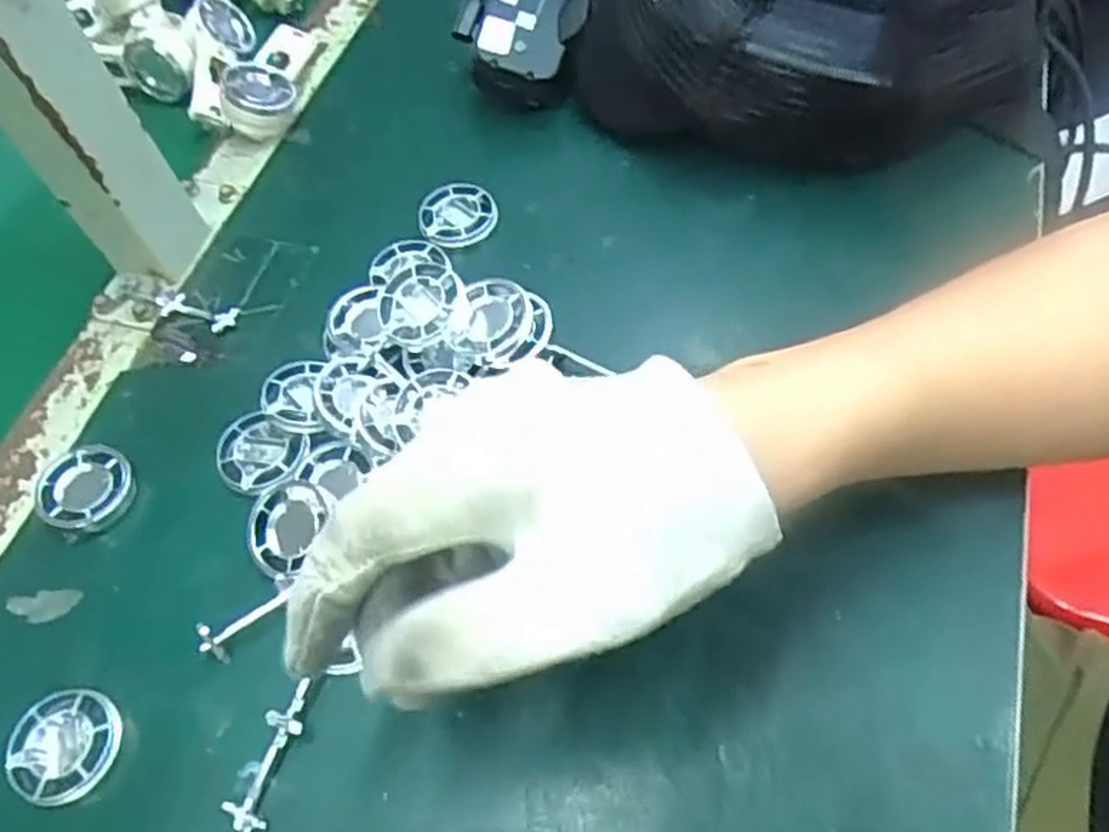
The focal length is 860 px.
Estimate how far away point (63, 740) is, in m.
0.306
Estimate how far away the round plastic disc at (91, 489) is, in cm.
36.8
